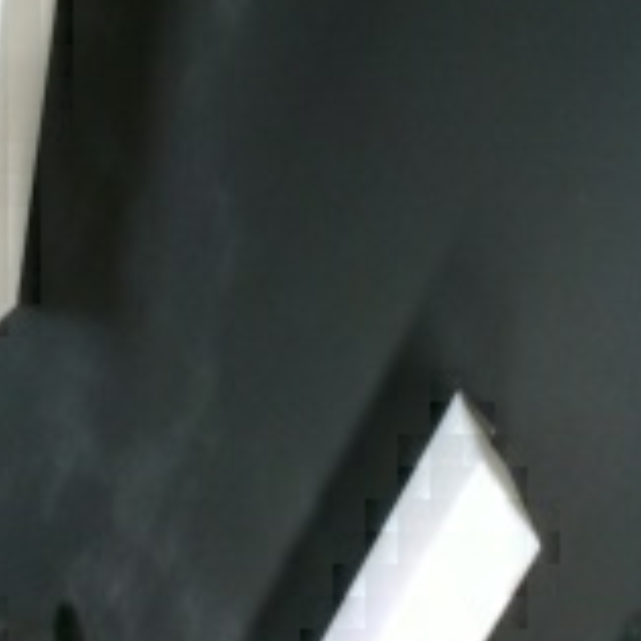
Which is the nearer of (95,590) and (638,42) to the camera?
(638,42)

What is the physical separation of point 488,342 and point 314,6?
7.2 cm

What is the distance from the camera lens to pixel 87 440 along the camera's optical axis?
188mm

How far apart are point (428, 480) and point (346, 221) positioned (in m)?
0.05

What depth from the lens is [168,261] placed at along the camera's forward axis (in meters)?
0.18

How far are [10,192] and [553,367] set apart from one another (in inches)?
5.94

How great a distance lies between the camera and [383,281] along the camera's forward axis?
0.598ft

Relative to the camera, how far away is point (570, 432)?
18.9 cm

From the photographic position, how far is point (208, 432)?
18.8cm

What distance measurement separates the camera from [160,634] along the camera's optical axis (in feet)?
0.64

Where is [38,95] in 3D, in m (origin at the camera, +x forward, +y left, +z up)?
(0.171, 0.075, 0.034)

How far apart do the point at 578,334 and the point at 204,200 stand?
0.354 feet

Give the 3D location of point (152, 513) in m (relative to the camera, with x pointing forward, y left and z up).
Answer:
(0.191, 0.051, -0.033)

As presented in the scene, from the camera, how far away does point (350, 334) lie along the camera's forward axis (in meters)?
0.18

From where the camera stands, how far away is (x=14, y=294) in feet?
0.59

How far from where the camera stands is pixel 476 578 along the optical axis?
0.17 metres

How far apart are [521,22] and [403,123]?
3.4cm

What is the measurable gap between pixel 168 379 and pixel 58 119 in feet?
0.17

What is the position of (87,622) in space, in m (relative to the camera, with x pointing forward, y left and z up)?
(0.195, 0.072, -0.052)
